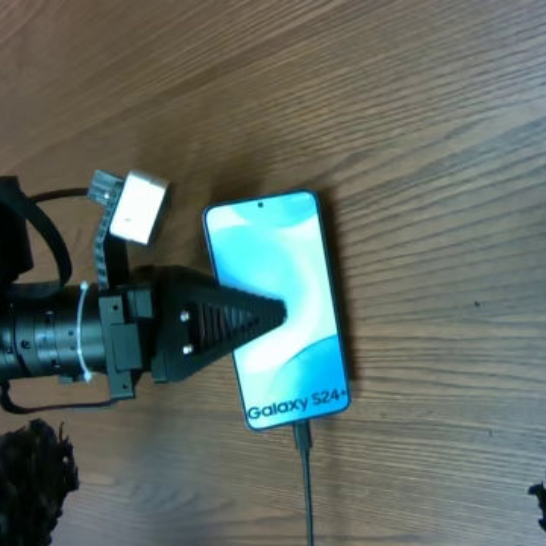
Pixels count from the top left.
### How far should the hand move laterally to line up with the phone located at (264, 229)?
left: 0.034 metres

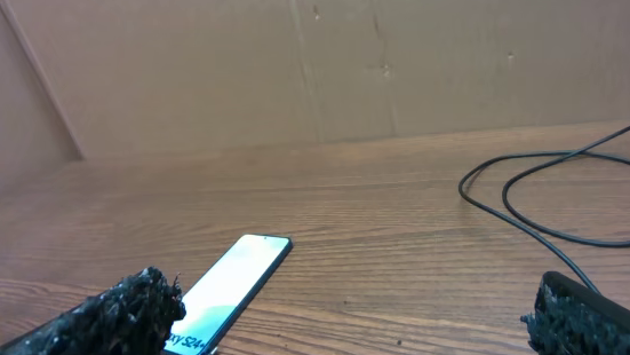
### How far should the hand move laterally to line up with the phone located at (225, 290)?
left: 0.135 metres

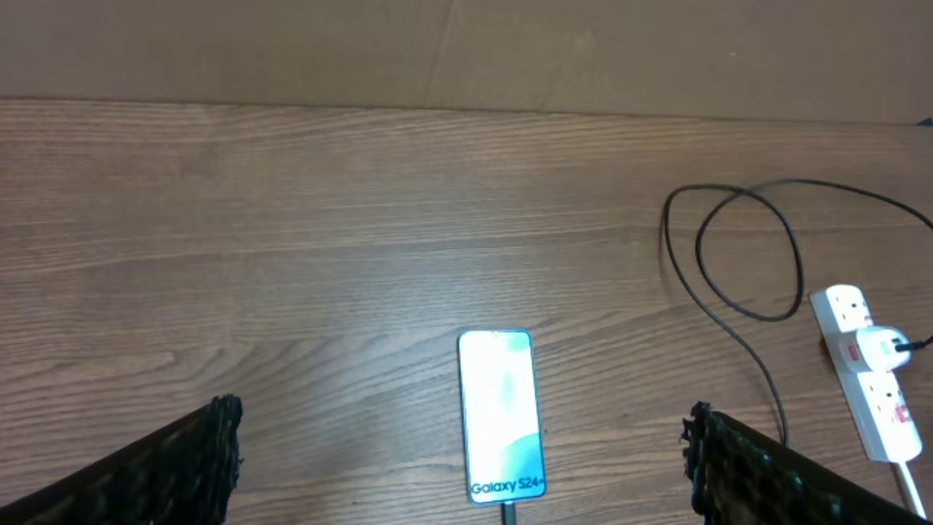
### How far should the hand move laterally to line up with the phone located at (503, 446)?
right: 0.034 metres

